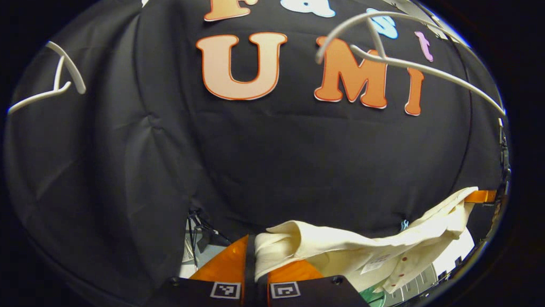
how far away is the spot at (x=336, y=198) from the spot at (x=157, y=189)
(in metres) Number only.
0.868
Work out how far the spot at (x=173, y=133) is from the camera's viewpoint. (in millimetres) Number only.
649
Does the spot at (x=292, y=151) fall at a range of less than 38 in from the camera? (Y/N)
Y
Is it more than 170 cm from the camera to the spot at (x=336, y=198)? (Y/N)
N
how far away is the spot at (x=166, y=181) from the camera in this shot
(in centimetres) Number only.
65.5
